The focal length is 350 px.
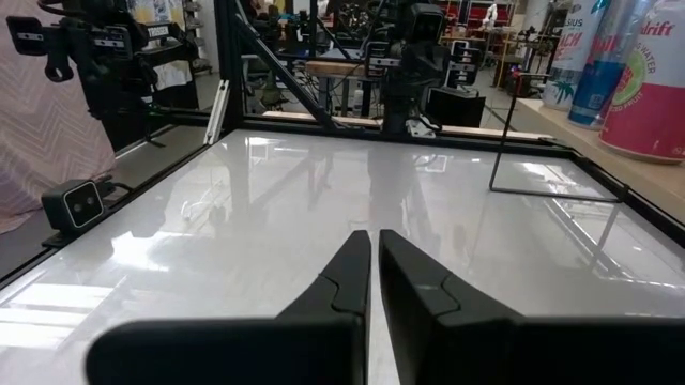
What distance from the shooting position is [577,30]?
0.39 meters

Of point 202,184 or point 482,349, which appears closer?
point 482,349

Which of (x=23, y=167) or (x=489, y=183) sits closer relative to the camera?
(x=489, y=183)

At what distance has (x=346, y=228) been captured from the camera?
1.439 feet

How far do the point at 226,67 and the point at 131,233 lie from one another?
0.45 m

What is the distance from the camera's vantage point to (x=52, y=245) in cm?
37.0

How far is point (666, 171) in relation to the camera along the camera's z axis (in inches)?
10.03

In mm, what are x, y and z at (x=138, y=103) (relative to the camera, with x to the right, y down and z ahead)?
(-474, -208, 802)

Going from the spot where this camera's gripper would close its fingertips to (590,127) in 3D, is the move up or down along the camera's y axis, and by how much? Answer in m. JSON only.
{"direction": "up", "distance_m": 0.085}

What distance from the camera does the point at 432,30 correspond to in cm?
54.1

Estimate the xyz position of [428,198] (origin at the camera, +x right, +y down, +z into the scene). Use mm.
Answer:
(132, 9, 526)

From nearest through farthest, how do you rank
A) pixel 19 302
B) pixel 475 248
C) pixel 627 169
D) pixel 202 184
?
pixel 627 169, pixel 19 302, pixel 475 248, pixel 202 184

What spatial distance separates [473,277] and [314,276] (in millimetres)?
168

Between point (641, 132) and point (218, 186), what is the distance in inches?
19.46

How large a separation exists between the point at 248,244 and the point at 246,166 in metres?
0.24

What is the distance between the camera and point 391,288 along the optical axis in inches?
3.44

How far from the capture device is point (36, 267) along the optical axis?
0.34 m

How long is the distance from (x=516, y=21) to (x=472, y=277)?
540.7 centimetres

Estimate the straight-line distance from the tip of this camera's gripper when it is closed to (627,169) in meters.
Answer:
0.26

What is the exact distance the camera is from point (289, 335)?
34 millimetres

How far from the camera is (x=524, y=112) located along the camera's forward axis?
461 mm

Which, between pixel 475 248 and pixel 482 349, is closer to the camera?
pixel 482 349

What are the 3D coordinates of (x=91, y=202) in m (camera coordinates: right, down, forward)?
(-0.288, 0.012, 0.395)

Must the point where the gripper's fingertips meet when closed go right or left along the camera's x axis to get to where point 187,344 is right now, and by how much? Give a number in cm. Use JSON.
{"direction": "left", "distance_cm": 2.6}

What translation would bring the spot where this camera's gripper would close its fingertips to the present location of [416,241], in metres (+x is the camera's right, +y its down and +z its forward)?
(0.081, 0.041, 0.313)

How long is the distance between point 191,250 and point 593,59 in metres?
0.46

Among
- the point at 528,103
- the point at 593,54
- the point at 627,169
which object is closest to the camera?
the point at 627,169
